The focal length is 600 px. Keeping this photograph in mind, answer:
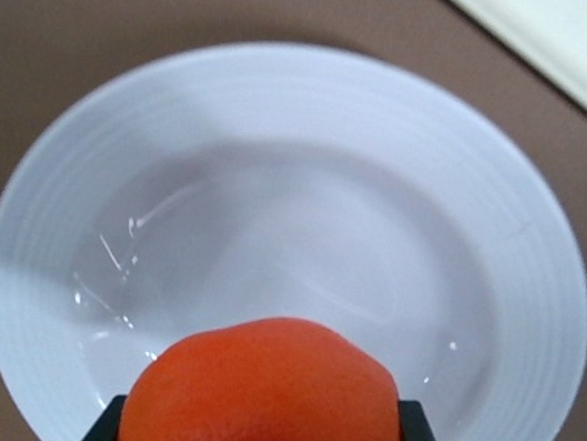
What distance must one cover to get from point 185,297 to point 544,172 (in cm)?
14.3

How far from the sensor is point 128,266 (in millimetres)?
227

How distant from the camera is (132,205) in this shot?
214 millimetres

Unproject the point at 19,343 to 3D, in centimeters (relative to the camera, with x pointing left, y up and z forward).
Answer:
(10.6, -4.8, 23.1)

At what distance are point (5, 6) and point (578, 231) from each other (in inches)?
8.74

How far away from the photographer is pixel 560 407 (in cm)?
21.8

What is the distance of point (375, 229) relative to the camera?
0.711 ft

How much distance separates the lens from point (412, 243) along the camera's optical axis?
0.705 feet

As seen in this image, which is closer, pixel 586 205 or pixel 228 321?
pixel 586 205

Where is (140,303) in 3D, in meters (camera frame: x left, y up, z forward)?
(0.060, -0.033, 0.235)

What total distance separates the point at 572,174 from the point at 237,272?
12.9 cm

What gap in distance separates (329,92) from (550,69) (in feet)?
0.25

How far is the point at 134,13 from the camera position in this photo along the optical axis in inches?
8.11

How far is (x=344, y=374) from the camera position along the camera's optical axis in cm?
13.2

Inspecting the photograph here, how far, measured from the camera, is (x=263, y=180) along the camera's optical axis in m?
0.21

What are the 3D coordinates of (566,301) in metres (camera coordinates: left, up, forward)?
(-0.094, -0.028, 0.203)

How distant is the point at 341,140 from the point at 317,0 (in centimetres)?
4.9

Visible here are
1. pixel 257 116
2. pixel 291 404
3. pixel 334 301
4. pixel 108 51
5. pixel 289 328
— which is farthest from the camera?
pixel 334 301

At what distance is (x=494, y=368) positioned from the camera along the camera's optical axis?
0.731 ft

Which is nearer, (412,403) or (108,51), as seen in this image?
(412,403)

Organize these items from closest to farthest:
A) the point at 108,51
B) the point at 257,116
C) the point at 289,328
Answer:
1. the point at 289,328
2. the point at 257,116
3. the point at 108,51

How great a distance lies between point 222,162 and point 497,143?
0.296 feet
